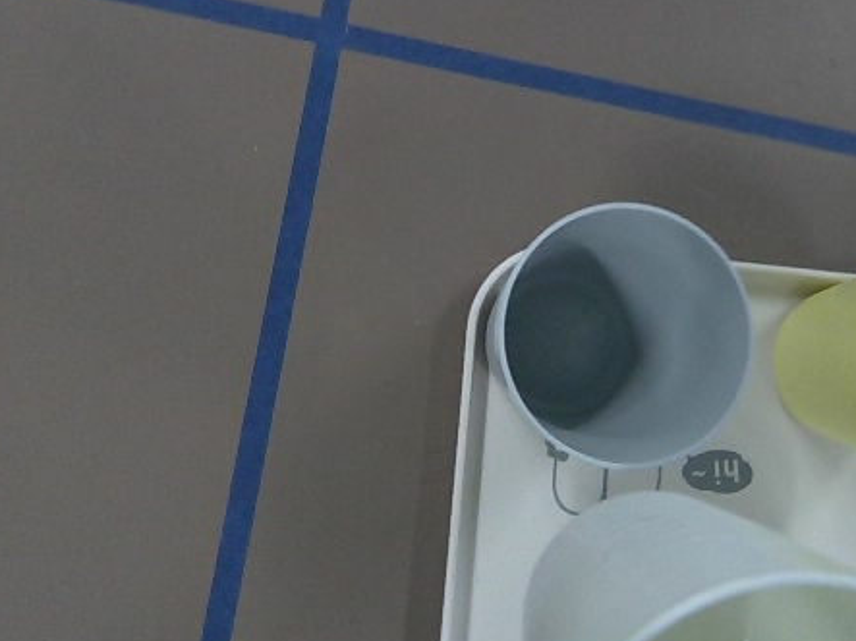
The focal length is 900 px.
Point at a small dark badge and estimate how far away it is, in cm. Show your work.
Position in the image: (719, 470)
Edges: (683, 472), (752, 472)
Span in the image = 752 - 683 = 69 px
Physical span ≈ 2.8 cm
Distance = focal length · physical span / span in the image = 900 · 2.8 / 69 = 36.5 cm
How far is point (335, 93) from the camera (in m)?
0.341
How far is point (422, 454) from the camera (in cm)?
33.0
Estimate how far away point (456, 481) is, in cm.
31.7
